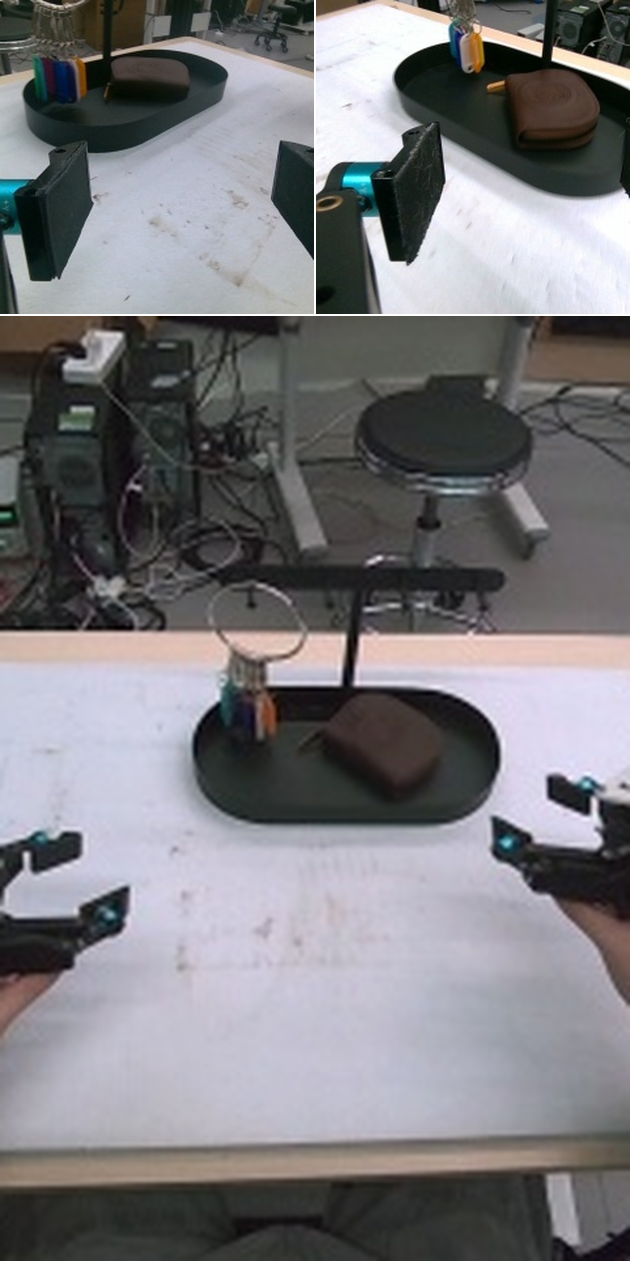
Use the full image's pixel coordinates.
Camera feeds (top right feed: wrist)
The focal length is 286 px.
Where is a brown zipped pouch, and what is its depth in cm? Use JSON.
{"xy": [552, 109], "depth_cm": 27.1}
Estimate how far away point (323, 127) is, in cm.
29.9
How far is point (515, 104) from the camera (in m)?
0.284
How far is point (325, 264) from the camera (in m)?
0.052
